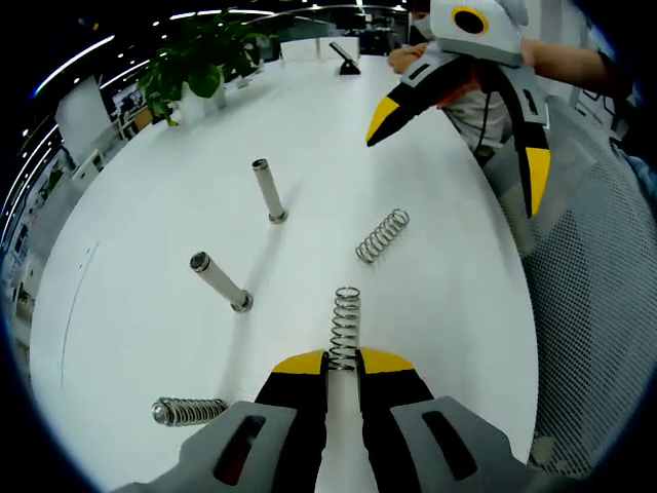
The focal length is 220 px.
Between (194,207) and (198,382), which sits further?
(194,207)

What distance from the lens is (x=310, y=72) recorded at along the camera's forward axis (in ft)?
2.046

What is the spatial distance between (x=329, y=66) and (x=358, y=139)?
2.615 ft

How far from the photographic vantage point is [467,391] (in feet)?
0.328

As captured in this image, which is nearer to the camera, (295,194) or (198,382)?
(198,382)

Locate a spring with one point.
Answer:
(190, 412)

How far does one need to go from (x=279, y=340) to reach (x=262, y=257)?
2.66 inches

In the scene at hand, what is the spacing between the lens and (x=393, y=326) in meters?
0.131

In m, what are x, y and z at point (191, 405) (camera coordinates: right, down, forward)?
(-0.077, 0.083, 0.073)

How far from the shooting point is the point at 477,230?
17.2 cm

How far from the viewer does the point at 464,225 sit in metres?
0.176

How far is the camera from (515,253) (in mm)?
156

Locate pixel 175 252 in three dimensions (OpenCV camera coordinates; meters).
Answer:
(-0.162, 0.003, 0.173)

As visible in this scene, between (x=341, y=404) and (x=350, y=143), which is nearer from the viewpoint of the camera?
(x=341, y=404)

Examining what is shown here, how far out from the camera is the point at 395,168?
8.77 inches

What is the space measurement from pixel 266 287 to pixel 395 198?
0.137 meters

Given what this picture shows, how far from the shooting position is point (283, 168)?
0.756ft

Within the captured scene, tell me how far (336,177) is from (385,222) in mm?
82
